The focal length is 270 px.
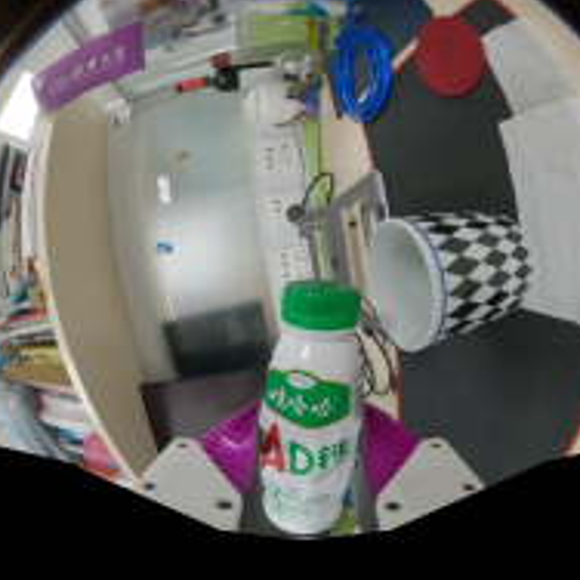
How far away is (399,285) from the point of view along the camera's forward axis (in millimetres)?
178

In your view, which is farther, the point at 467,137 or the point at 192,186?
the point at 192,186

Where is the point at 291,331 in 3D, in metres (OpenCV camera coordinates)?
(0.001, 0.017, 0.108)

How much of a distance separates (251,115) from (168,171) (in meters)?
0.225

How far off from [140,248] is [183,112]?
329 millimetres

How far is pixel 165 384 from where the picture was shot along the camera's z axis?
19.45 inches

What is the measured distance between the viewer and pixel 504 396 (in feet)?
0.517

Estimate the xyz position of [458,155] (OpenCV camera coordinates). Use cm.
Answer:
(13.8, -11.4, 17.1)

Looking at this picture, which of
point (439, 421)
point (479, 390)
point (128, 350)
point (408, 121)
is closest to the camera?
point (479, 390)

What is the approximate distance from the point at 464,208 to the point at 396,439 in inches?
7.44

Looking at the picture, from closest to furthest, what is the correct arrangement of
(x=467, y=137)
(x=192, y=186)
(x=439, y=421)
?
(x=467, y=137) < (x=439, y=421) < (x=192, y=186)

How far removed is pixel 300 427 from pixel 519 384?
17.9 cm

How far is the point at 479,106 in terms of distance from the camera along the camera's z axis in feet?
0.406

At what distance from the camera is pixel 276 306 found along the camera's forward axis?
568 millimetres

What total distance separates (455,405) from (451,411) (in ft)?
0.040

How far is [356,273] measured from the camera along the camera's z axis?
1.499 feet

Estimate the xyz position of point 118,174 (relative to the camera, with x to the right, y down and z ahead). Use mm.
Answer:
(-386, -257, 466)

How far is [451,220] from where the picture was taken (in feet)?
0.428

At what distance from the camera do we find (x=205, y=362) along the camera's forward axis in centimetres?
58.3

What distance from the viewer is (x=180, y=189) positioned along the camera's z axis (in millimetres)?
519

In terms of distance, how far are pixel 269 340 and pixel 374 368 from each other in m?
0.242

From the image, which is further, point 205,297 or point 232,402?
point 205,297

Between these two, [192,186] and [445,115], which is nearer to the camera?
[445,115]
